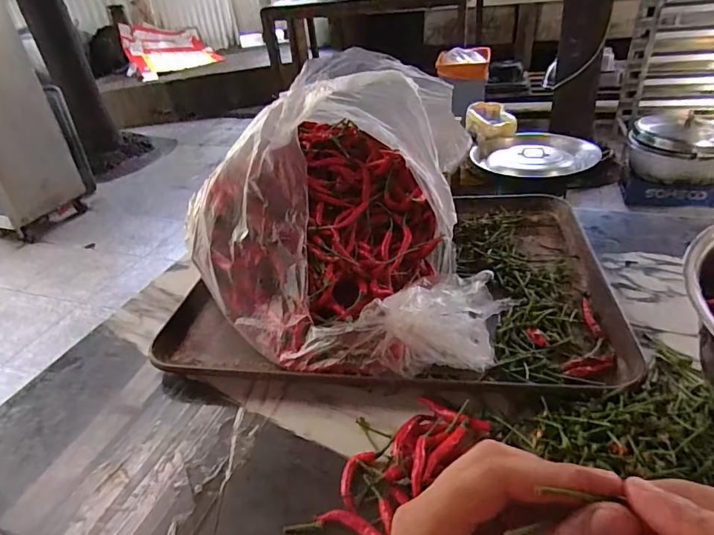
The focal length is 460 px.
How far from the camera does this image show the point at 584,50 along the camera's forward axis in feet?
6.79

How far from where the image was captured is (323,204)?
1.756 ft

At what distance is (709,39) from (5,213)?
11.204 feet

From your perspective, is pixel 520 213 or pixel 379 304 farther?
pixel 520 213

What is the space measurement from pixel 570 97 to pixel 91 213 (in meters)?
2.56

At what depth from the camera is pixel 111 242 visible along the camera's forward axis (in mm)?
2422

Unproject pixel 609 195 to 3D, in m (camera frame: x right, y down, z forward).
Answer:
(1.180, -0.335, 2.179)

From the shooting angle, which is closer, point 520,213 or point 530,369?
point 530,369

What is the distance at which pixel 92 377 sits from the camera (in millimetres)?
458

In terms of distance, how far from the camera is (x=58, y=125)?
231.5 centimetres

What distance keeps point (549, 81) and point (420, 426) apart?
8.817ft

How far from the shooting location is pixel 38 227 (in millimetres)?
2349

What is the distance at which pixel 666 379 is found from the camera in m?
0.39

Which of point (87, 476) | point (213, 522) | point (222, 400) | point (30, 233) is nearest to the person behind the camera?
point (213, 522)

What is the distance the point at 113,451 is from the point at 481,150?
2044 millimetres

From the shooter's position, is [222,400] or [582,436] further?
[222,400]

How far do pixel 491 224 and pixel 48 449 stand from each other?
52.7 centimetres

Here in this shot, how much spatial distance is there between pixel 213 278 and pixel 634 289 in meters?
0.44

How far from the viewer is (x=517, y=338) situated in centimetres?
43.7

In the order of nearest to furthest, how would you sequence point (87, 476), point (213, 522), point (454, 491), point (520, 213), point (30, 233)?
point (454, 491) → point (213, 522) → point (87, 476) → point (520, 213) → point (30, 233)

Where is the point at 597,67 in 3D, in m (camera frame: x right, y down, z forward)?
(1.063, -0.885, 2.064)

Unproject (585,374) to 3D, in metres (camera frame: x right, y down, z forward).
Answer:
(0.191, 0.090, 0.390)

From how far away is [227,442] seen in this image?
0.38 metres
